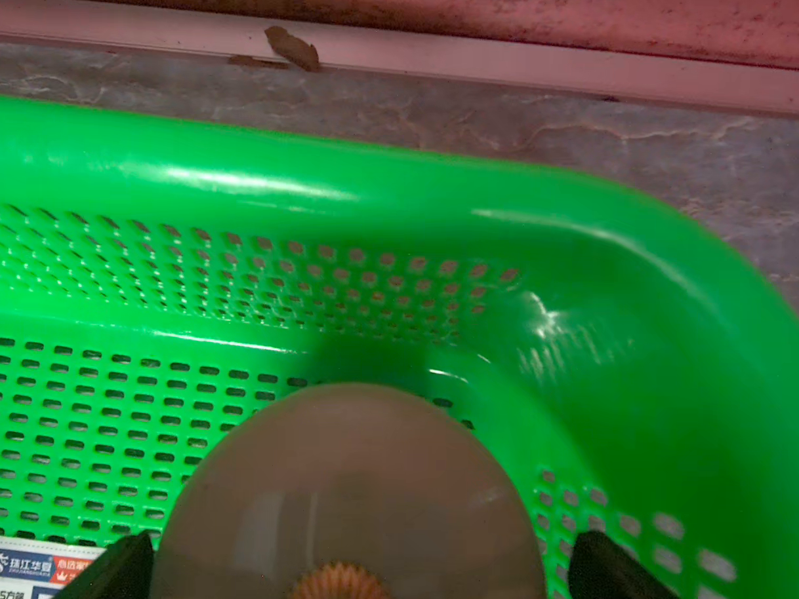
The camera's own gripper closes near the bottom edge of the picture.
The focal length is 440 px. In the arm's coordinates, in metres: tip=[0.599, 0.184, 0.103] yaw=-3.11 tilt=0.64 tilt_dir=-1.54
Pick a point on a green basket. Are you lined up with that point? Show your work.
Green basket: pixel (209, 156)
Where the gripper would land, going straight down: (356, 562)
Offset right in the image ≈ -0.031 m
Offset up in the image ≈ 0.077 m
Image right, in the arm's axes = (cos(yaw), sin(yaw)) = (cos(-3.11), sin(-3.11)) = (-1.000, -0.032)
Image up, in the arm's axes = (-sin(yaw), cos(yaw)) = (0.032, -1.000)
Move = offset right × image right + offset up × image up = -0.031 × (-1.000, -0.032) + 0.077 × (0.032, -1.000) = (0.033, -0.076) m
Goal = tip + move = (0.599, 0.184) + (0.033, -0.076) = (0.632, 0.108) m
Length of the move = √(0.033² + (-0.076)²) = 0.083 m
Lined up (within 0.02 m)? 0.083 ≥ 0.02, so no
